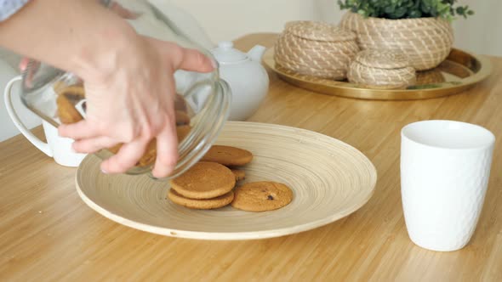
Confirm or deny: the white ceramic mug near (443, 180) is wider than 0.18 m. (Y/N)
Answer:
N
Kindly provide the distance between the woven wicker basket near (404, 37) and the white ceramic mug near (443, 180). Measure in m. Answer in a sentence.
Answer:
The distance of the woven wicker basket near (404, 37) from the white ceramic mug near (443, 180) is about 0.50 m.
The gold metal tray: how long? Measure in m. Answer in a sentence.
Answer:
At its longest, the gold metal tray measures roughly 0.33 m.
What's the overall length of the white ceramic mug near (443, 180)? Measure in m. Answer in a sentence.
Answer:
The true length of the white ceramic mug near (443, 180), not its pixel size, is 0.13 m.
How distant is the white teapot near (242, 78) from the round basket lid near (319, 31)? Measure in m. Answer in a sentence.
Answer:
The distance separating the round basket lid near (319, 31) and the white teapot near (242, 78) is roughly 0.21 m.
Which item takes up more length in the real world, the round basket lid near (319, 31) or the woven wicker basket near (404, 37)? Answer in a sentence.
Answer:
Judging true size, the larger of the round basket lid near (319, 31) and the woven wicker basket near (404, 37) is the woven wicker basket.
